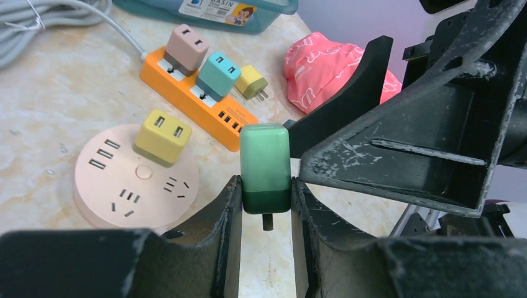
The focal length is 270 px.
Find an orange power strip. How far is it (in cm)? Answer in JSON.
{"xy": [222, 116], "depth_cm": 34.5}
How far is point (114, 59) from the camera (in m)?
0.327
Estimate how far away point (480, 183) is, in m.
0.114
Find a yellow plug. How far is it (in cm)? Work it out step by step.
Position in the image: (163, 136)
Edge pixels: (141, 127), (181, 150)
Size in the image = sqrt((181 - 141)**2 + (150 - 127)**2) = 46 px
Actual size ~ 3.8 cm
Distance = focal length * actual size / size in the image = 270 * 3.8 / 46 = 22.3 cm
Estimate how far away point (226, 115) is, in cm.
34.2
